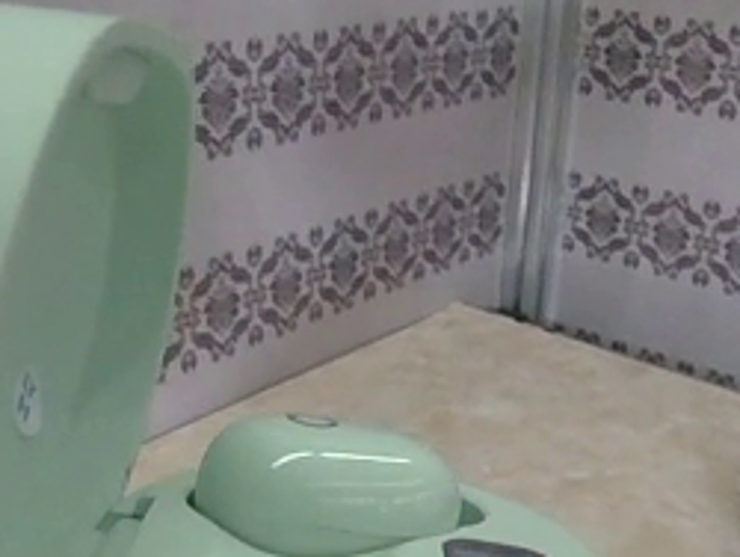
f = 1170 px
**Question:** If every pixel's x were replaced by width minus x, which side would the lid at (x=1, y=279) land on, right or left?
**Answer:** Right.

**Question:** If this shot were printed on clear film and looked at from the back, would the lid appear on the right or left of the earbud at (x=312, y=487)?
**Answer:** Right.

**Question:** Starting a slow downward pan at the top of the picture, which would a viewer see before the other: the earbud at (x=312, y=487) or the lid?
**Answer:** The lid.

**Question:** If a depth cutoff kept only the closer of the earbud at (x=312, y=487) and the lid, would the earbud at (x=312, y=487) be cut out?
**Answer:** Yes.

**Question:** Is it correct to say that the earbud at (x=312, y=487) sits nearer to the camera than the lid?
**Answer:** No.

